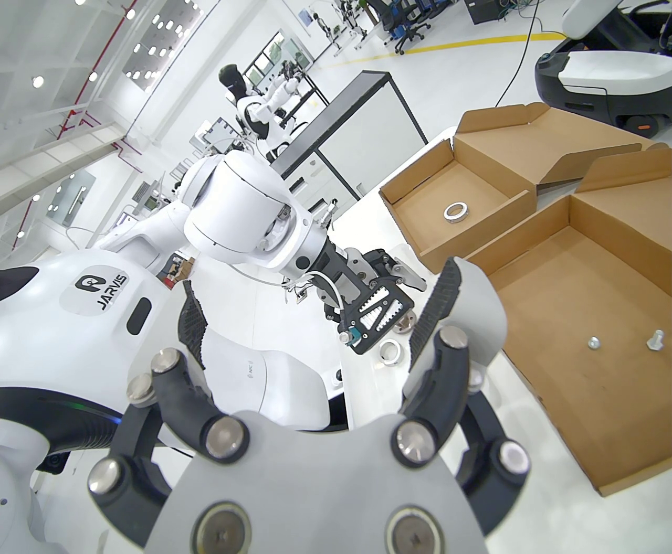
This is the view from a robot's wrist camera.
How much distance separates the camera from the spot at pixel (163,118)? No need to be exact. 17 feet.
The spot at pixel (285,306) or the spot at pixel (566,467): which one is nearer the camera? The spot at pixel (566,467).
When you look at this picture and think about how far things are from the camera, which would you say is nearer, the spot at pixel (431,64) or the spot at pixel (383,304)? The spot at pixel (383,304).
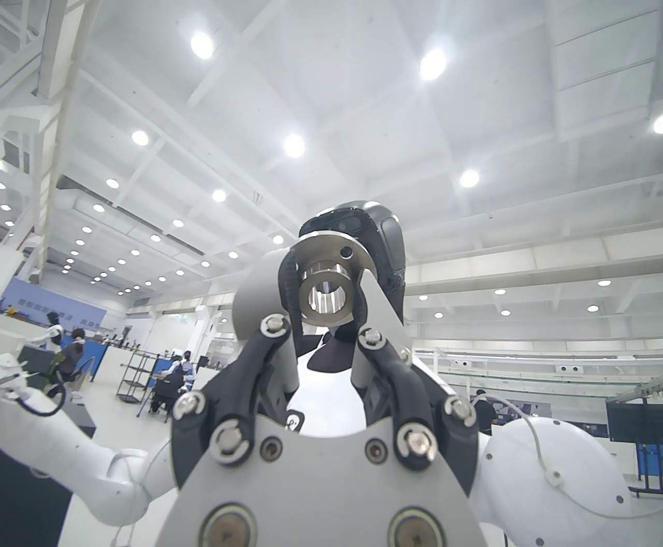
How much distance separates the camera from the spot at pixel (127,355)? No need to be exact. 18 feet.
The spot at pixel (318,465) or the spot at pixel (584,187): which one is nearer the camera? The spot at pixel (318,465).
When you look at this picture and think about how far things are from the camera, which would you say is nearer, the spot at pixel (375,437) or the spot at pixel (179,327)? The spot at pixel (375,437).
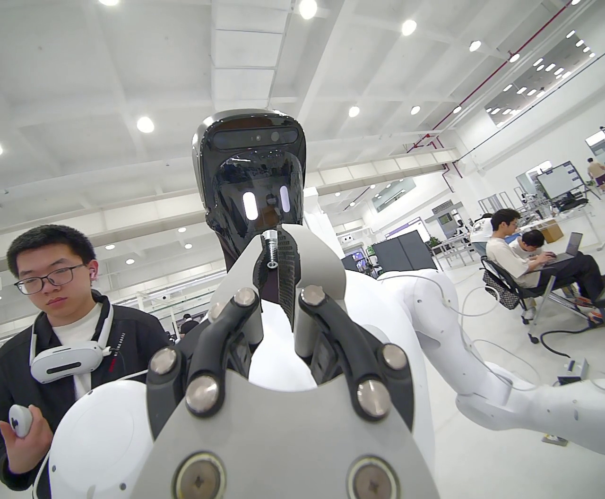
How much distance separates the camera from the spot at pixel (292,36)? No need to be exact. 9 feet.
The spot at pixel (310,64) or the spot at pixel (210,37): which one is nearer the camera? The spot at pixel (210,37).
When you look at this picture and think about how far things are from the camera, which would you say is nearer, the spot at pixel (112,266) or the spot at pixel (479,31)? The spot at pixel (479,31).
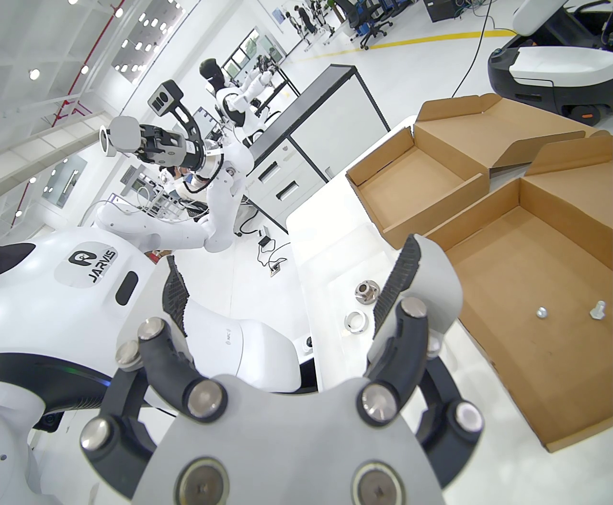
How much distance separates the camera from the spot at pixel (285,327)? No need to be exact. 6 feet.
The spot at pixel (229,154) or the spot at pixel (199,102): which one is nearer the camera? The spot at pixel (229,154).
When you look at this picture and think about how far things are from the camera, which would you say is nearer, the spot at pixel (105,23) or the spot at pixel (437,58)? The spot at pixel (437,58).
